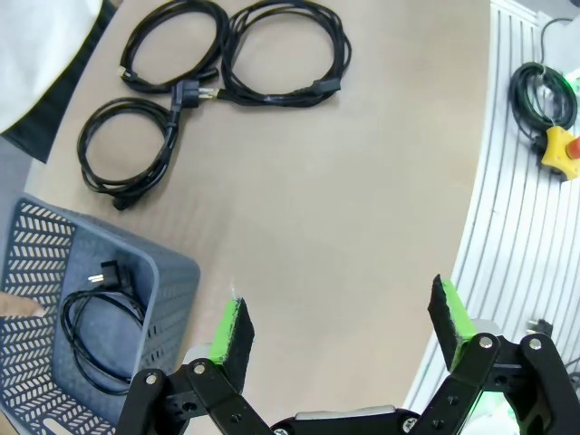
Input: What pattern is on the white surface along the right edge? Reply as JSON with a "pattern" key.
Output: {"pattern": "parallel lines"}
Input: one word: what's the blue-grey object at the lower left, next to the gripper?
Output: Basket
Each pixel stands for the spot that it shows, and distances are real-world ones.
Input: Say how far the spot at pixel x=249, y=94 is from the spot at pixel x=194, y=133.
Output: 0.086 m.
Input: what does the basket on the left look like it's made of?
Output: Plastic
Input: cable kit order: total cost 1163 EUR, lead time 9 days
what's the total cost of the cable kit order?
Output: 1163 EUR
